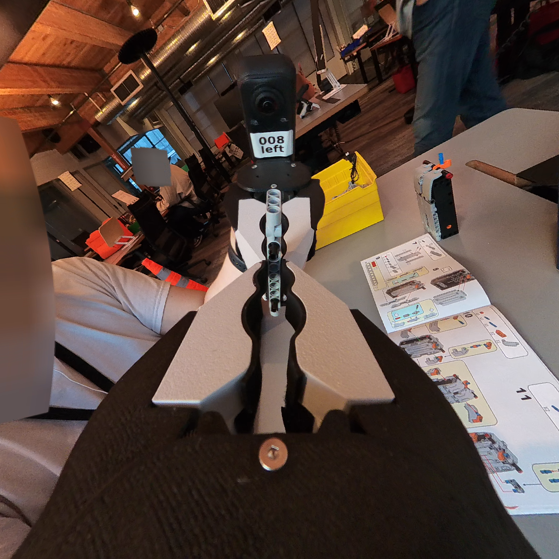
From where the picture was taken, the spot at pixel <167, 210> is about 3329mm away.
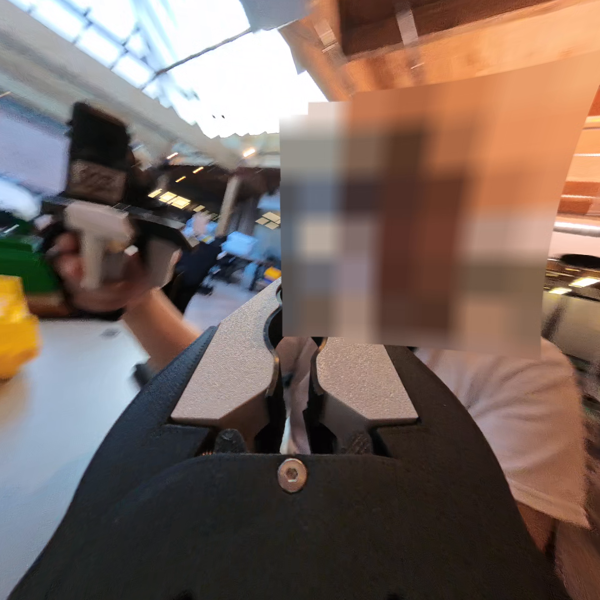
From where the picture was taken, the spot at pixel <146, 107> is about 4830mm away.
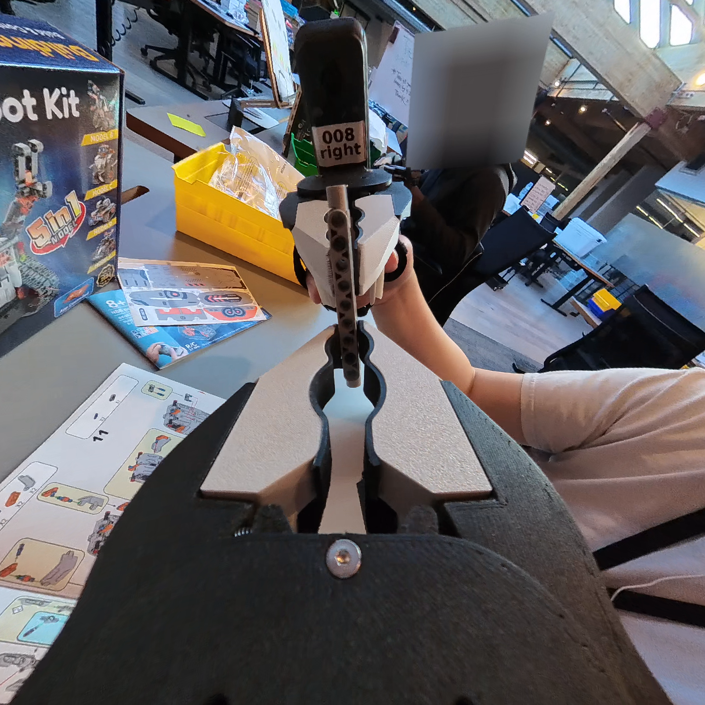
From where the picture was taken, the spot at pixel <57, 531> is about 210mm away.
